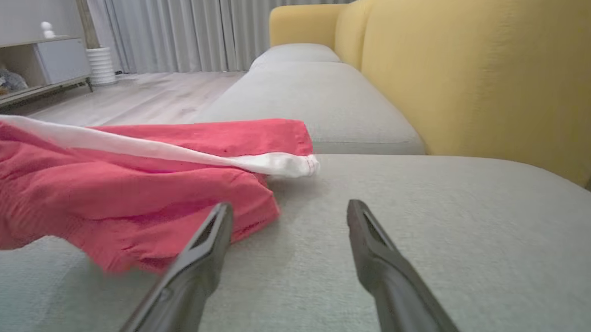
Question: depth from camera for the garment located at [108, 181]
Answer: roughly 0.155 metres

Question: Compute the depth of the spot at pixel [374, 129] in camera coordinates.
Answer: roughly 0.619 metres

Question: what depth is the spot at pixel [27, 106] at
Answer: roughly 2.251 metres

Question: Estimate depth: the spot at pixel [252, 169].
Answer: roughly 0.258 metres

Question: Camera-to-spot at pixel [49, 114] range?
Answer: roughly 1.998 metres

